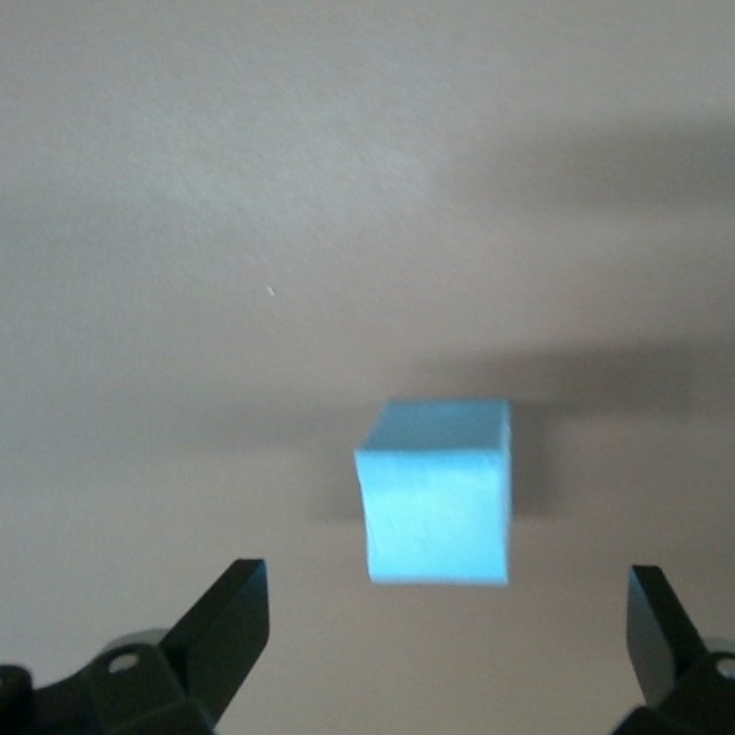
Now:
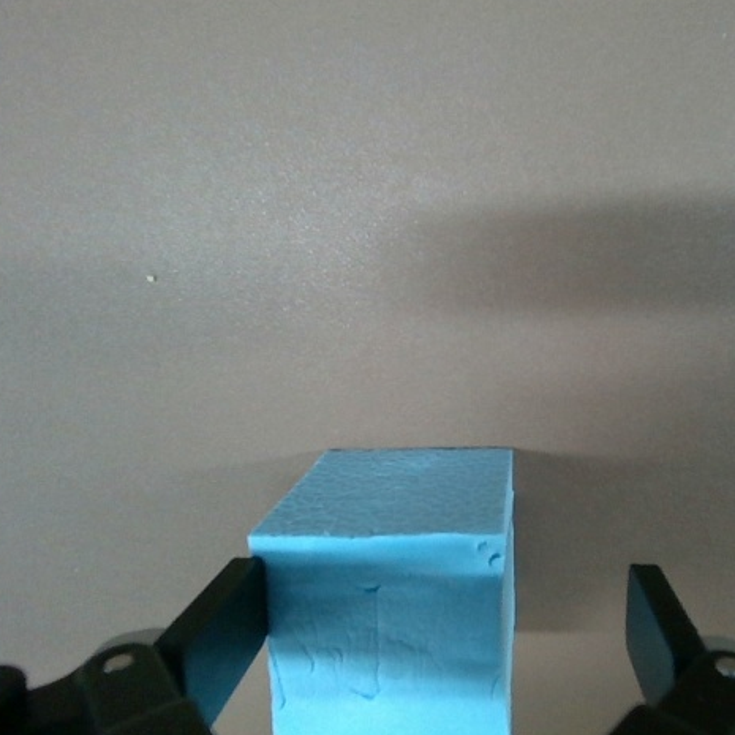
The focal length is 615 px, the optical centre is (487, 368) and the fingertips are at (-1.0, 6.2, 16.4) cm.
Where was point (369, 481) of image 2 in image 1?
[417, 420]
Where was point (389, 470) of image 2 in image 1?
[429, 413]
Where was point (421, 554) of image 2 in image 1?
[454, 462]
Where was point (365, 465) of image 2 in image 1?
[414, 410]
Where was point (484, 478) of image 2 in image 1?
[491, 419]
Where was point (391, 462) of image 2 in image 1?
[429, 408]
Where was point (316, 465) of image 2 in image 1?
[382, 409]
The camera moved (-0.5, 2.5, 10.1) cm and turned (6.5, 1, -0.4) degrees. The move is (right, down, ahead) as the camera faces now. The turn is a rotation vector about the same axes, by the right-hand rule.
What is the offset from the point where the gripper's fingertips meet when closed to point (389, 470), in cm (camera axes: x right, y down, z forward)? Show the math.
In image 1: (429, 413)
Lens distortion: small, but the point shifts too little to triangulate reliably
Depth by eye ≈ 17.0 cm
Right of the camera = (x - centre x) · depth / focal length = (389 - 487) · 17.0 / 615 = -2.7 cm
Down from the camera = (y - centre y) · depth / focal length = (470 - 368) · 17.0 / 615 = 2.8 cm
From the fingertips = (right, down, depth) - fingertips = (-2.7, 2.8, 17.0) - (-1.0, 6.2, 16.4) = (-1.7, -3.4, 0.6) cm
Between the fingers? no
